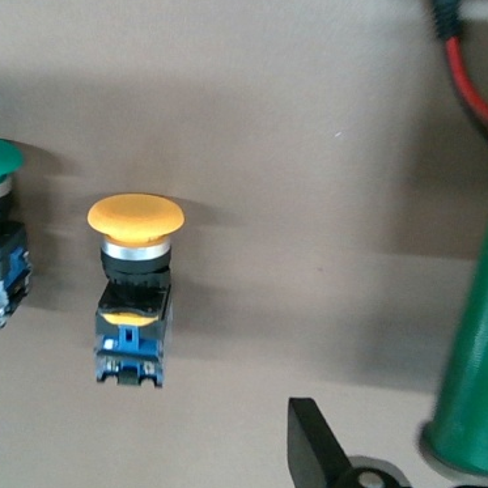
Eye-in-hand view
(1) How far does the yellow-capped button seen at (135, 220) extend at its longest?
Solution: 3.8 cm
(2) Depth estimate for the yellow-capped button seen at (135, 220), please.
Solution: 20.0 cm
